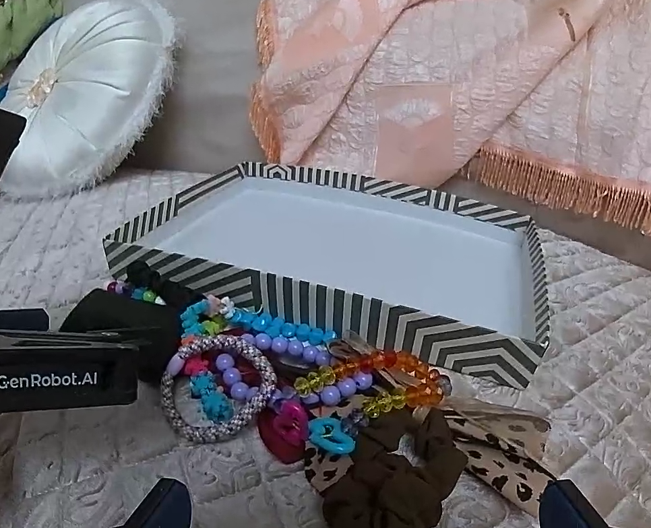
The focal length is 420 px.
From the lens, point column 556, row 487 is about 8.3 centimetres away.
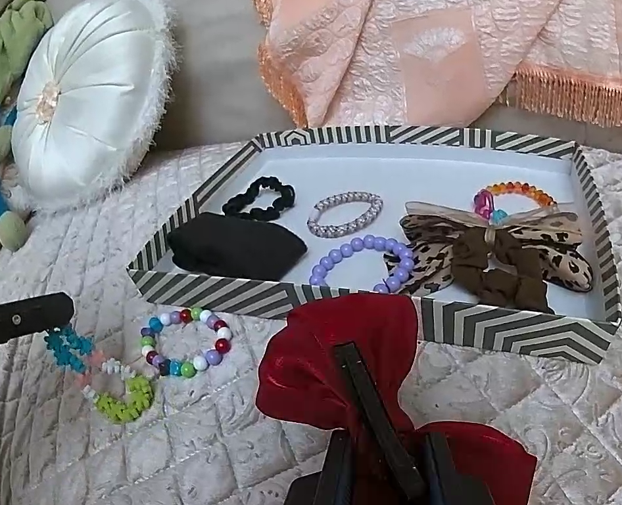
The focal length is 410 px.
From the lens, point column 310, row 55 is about 47.2 centimetres away.
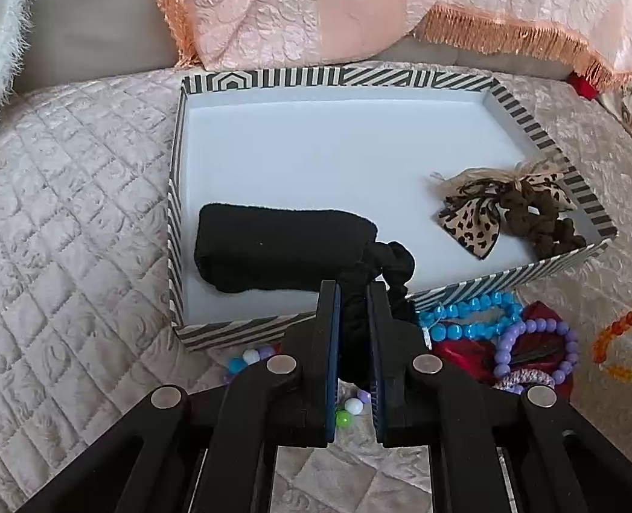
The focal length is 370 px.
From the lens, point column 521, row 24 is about 36.5 centimetres away.
